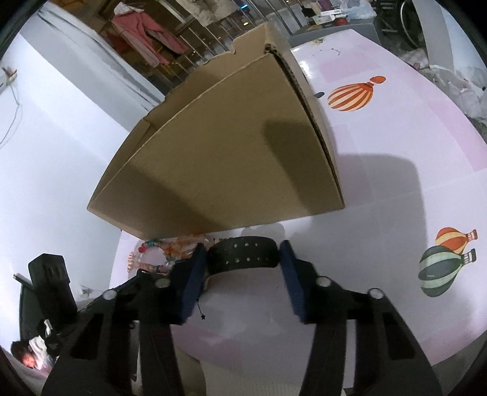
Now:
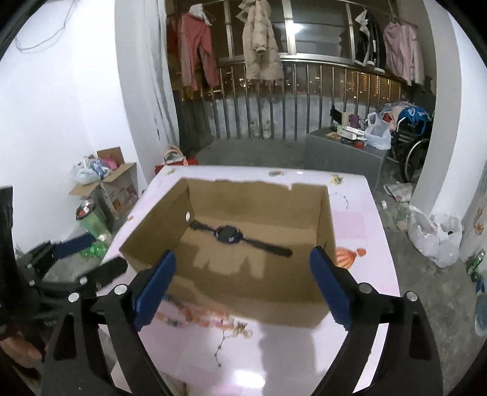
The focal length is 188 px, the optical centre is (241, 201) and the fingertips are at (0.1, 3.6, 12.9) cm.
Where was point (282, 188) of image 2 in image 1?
[223, 54]
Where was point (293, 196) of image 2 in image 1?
[242, 54]
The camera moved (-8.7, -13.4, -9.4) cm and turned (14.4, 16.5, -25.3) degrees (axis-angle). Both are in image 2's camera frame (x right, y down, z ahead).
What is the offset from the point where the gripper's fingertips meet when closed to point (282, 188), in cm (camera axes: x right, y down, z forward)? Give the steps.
In image 1: (223, 54)
Lens distortion: too large to triangulate
Depth by eye ≈ 34.9 cm
Right of the camera = (x - centre x) · depth / focal length = (282 - 241) · 34.9 / 188 = 7.6 cm
Down from the camera = (y - centre y) · depth / focal length = (188 - 201) · 34.9 / 188 = -2.4 cm
From the fingertips = (right, down, depth) - fingertips = (7.6, -2.4, 34.9) - (0.1, 3.6, 12.9) = (7.5, -6.0, 22.0) cm
If I closed now, would that point be between the fingertips? no
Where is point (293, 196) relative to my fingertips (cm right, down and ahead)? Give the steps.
In image 1: (242, 54)
Lens distortion: too large to triangulate
Depth by eye ≈ 35.0 cm
Right of the camera ≈ 10.1 cm
Down from the camera ≈ -1.1 cm
From the fingertips = (right, down, depth) - fingertips = (10.1, -1.1, 35.0) - (0.1, 3.6, 12.9) = (10.0, -4.7, 22.1) cm
If I closed now, would that point be between the fingertips? no
